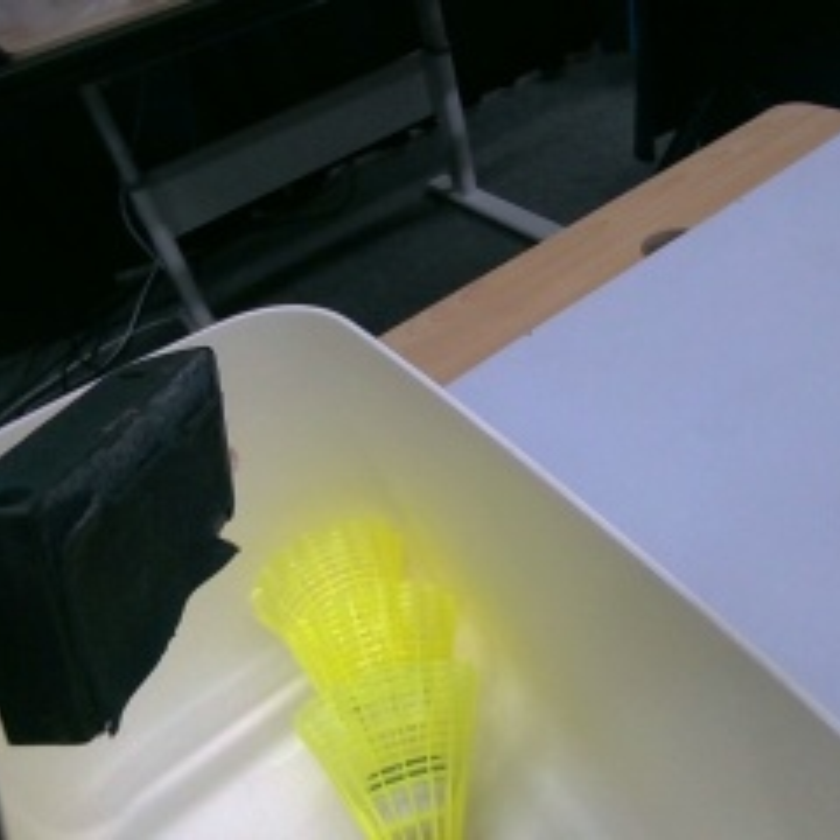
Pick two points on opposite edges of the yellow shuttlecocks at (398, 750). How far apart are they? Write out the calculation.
Actual size ≈ 5.4 cm
Opposite edges: (313, 750), (470, 750)
Apparent size = 470 − 313 = 157 px
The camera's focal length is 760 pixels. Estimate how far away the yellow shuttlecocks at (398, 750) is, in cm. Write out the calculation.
Distance = focal length × actual size / apparent size = 760 × 5.4 / 157 = 26.1 cm
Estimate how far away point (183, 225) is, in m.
1.665
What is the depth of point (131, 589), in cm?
7.7
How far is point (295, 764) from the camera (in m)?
0.290
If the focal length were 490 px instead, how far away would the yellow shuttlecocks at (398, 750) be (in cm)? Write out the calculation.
Distance = focal length × actual size / apparent size = 490 × 5.4 / 157 = 16.9 cm
